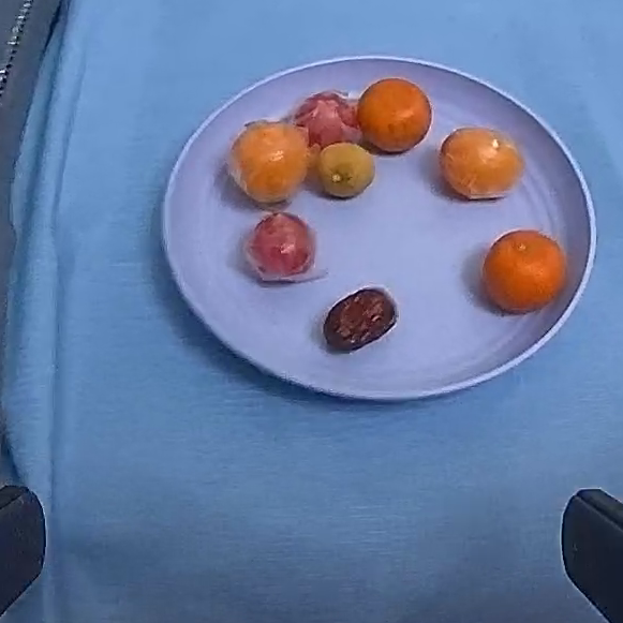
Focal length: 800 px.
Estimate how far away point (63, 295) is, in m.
0.359
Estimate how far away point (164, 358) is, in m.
0.347
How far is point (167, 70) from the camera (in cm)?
44.6
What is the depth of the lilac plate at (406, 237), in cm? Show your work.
True size ~ 19.9 cm
Edges: (164, 207), (593, 250)
Size in pixels = sqrt((593 - 164)**2 + (250 - 207)**2) = 431 px
Depth = focal length * true size / size in pixels = 800 * 19.9 / 431 = 36.9 cm
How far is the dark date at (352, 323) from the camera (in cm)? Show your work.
True size ~ 3.3 cm
Edges: (325, 340), (391, 300)
Size in pixels = sqrt((391 - 325)**2 + (340 - 300)**2) = 77 px
Depth = focal length * true size / size in pixels = 800 * 3.3 / 77 = 34.3 cm
